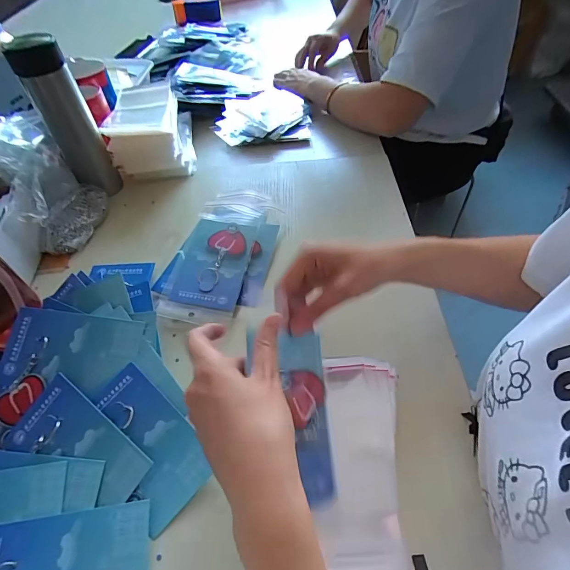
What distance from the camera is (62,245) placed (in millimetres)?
531

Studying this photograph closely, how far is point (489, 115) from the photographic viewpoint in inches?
34.63

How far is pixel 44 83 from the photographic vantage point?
0.50 meters

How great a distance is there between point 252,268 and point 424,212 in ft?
2.84

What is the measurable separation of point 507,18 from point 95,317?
863 mm

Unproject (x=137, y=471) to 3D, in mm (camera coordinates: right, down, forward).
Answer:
(-128, 162, 319)

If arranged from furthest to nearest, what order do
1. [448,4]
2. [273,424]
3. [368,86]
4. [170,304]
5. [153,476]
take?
[368,86] → [448,4] → [170,304] → [153,476] → [273,424]

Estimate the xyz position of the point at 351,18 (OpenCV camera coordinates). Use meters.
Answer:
(0.185, -0.743, 1.021)

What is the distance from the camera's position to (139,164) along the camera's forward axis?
62.4 centimetres

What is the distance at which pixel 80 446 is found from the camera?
0.33 meters

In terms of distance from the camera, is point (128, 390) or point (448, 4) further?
point (448, 4)

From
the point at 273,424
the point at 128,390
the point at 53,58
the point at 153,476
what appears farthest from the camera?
the point at 53,58

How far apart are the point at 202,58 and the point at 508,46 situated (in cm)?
79.3

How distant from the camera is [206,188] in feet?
2.05

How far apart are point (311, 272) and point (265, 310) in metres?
0.14

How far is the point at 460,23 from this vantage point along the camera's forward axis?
61.1 cm

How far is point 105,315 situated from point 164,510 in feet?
0.65

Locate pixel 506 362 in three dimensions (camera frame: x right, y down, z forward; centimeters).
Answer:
(15.7, 5.5, 26.0)

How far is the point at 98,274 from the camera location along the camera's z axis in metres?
0.47

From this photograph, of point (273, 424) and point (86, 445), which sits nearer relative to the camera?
point (273, 424)

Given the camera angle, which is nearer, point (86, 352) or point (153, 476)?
point (153, 476)

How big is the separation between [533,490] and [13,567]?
1.248 ft

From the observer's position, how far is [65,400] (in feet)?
1.15
